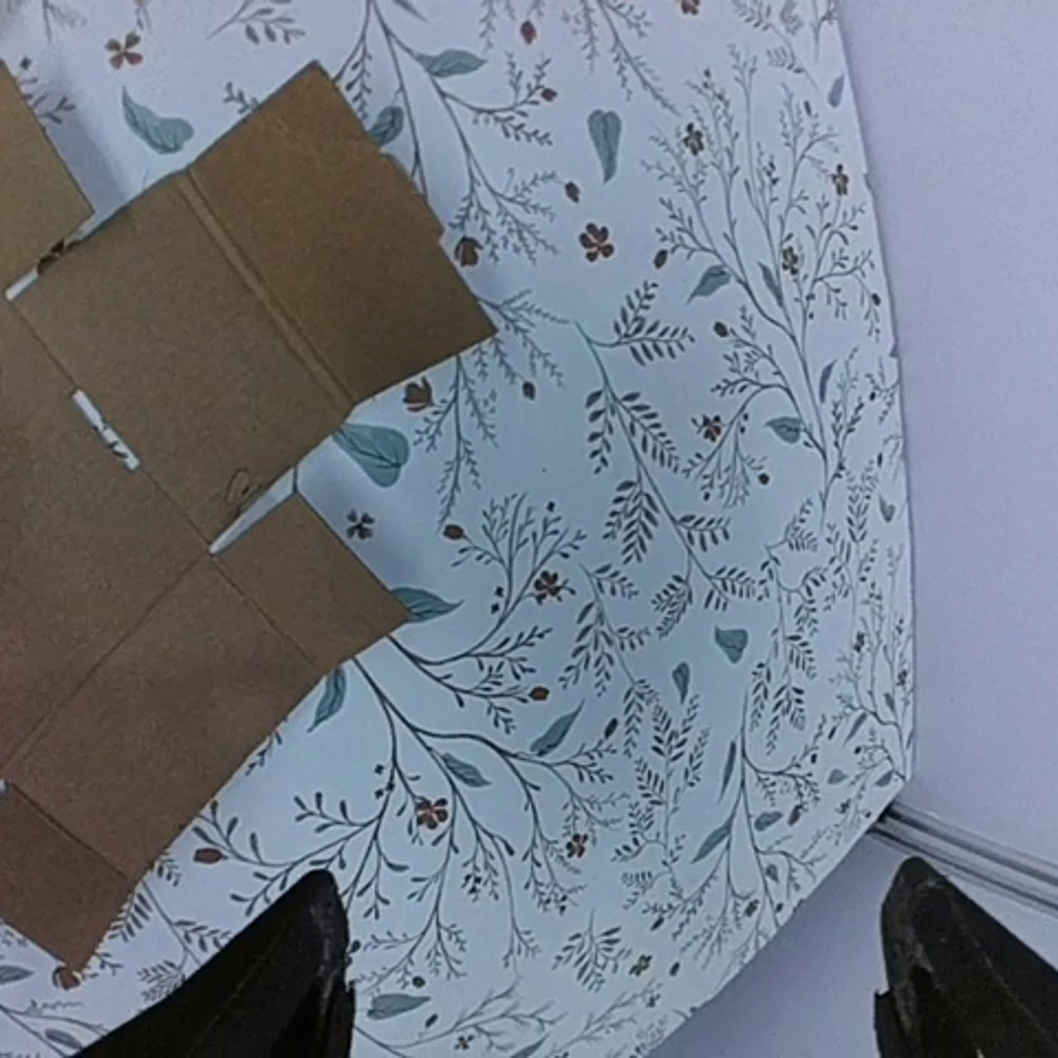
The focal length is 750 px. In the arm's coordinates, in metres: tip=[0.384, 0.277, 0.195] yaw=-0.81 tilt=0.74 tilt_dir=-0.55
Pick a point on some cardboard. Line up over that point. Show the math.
Cardboard: pixel (104, 666)
Going straight down, the gripper lands at: (245, 592)
Error right in the image ≈ -0.051 m
Error up in the image ≈ -0.015 m
Image right, in the arm's axes = (cos(yaw), sin(yaw)) = (cos(-0.81), sin(-0.81)) = (0.689, -0.724)
Image up, in the arm's axes = (-sin(yaw), cos(yaw)) = (0.724, 0.689)
Move = error right × image right + error up × image up = -0.051 × (0.689, -0.724) + (-0.015) × (0.724, 0.689) = (-0.046, 0.027) m
New position = tip + move = (0.384, 0.277) + (-0.046, 0.027) = (0.338, 0.304) m
Distance to move = √((-0.046)² + 0.027²) = 0.053 m
Lined up to begin with (within 0.02 m)? 0.053 ≥ 0.02, so no
